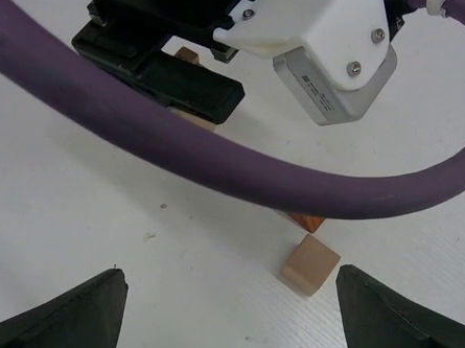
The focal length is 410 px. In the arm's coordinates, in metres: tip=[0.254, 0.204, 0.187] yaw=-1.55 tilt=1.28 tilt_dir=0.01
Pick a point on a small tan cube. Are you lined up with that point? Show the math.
Small tan cube: pixel (309, 264)
Where the gripper would land if lowered straight down: (232, 338)
Offset right in the image: about 0.055 m
Offset up in the image: about 0.047 m
Image right, in the arm's axes = (cos(yaw), sin(yaw)) = (cos(-1.55), sin(-1.55)) = (0.021, -1.000)
Image up, in the arm's axes = (-sin(yaw), cos(yaw)) = (1.000, 0.021)
Move = offset right * image right + offset up * image up = 0.055 * (0.021, -1.000) + 0.047 * (1.000, 0.021) = (0.048, -0.054) m
Goal = tip + move = (0.254, 0.204) + (0.048, -0.054) = (0.302, 0.150) m
Distance to move = sqrt(0.048^2 + (-0.054)^2) = 0.072 m
Lined up (within 0.02 m)? 0.072 >= 0.02, so no
